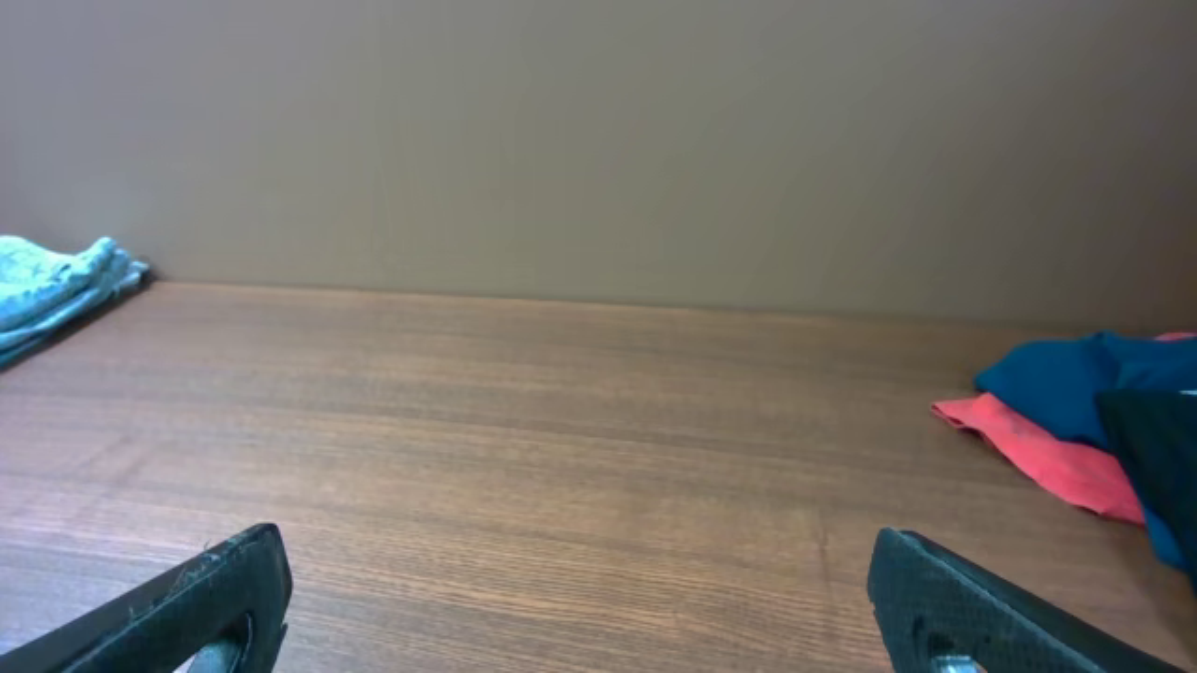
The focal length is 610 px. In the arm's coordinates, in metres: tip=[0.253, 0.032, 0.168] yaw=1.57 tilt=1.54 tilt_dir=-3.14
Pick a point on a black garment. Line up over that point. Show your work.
Black garment: at (1149, 417)
Spot straight below the gripper: below the picture
Gap right in the picture: about 0.332 m
Gap up in the picture: about 0.235 m
Picture right, in the arm's axes = (cos(yaw), sin(yaw)) = (cos(1.57), sin(1.57)) = (0.001, 1.000)
Picture up, in the arm's axes = (-sin(yaw), cos(yaw)) = (-1.000, 0.001)
Move = gap right * picture right + gap up * picture up = 0.332 * (0.001, 1.000) + 0.235 * (-1.000, 0.001) = (-0.235, 0.332) m
Target = tip + move = (0.253, 0.032) + (-0.235, 0.332) = (0.018, 0.364) m
Length of the move = sqrt((-0.235)^2 + 0.332^2) = 0.407 m
Lined up before the move (within 0.02 m)? 0.407 >= 0.02, so no
